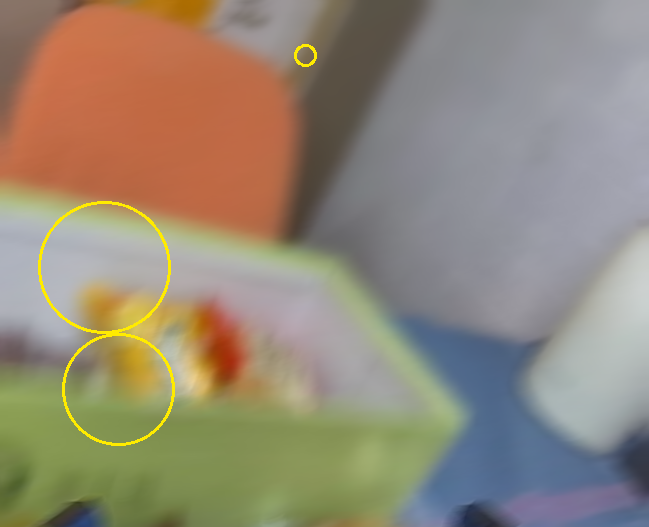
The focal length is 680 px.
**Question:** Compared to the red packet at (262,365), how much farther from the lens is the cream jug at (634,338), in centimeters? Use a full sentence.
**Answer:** Compared with the red packet at (262,365), the cream jug at (634,338) is farther from the lens by 19.1 centimeters.

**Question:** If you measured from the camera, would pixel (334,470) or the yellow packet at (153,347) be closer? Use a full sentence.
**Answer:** Of pixel (334,470) and the yellow packet at (153,347), the lower depth value goes to pixel (334,470).

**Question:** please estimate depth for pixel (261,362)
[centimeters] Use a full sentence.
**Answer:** The depth of pixel (261,362) is 38.9 centimeters.

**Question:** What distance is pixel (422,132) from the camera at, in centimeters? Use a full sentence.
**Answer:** The camera sees pixel (422,132) at a depth of 109.8 centimeters.

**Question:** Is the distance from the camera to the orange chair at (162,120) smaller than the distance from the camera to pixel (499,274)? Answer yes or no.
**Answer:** yes

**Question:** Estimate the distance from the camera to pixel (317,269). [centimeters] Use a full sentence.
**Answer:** Pixel (317,269) lies at roughly 44.5 centimeters from the camera.

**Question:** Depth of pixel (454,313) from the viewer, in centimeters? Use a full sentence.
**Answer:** The camera is separated from pixel (454,313) by 95.2 centimeters.

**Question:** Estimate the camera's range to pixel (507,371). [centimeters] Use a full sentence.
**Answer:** Judging by eye, pixel (507,371) is 68.2 centimeters from the camera.

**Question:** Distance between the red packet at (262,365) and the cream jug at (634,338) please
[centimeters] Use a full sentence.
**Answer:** The red packet at (262,365) and the cream jug at (634,338) are 37.5 centimeters apart.

